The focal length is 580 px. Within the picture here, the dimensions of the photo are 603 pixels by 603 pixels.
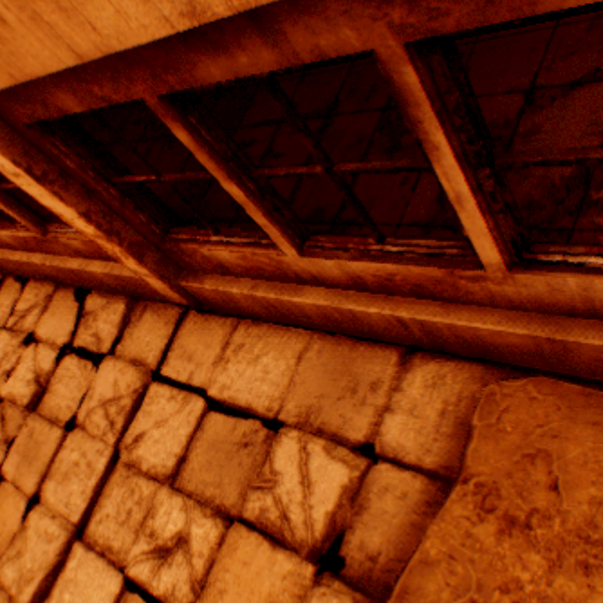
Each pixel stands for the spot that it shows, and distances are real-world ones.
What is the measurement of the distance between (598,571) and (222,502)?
258 centimetres

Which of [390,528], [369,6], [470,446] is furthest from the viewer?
[390,528]

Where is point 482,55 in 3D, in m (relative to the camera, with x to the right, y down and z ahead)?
(1.31, -1.84, 4.94)

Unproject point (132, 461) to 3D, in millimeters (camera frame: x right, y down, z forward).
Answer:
(-1578, 1496, 5074)

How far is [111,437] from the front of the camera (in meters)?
5.32

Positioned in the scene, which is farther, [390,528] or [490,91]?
[490,91]

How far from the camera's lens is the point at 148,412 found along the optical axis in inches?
208

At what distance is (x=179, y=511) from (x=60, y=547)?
1.43 meters

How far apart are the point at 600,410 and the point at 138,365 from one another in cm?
402

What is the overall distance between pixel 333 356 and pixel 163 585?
7.34ft

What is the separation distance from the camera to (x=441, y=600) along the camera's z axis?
296cm

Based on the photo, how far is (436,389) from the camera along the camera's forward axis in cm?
408

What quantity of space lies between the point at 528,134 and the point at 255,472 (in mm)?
3056

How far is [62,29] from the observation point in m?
2.56

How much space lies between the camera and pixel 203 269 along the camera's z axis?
17.2 ft

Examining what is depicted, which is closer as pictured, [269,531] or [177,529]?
[269,531]

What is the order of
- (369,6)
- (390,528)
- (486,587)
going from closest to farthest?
(369,6) → (486,587) → (390,528)

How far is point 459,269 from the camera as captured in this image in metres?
3.54

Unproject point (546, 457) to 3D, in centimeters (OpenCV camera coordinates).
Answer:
(120, 81, 313)

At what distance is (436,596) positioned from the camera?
9.78 ft

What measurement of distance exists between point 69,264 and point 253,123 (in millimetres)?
2703

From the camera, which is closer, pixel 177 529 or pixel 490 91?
pixel 177 529

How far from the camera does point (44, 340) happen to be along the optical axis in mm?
6835
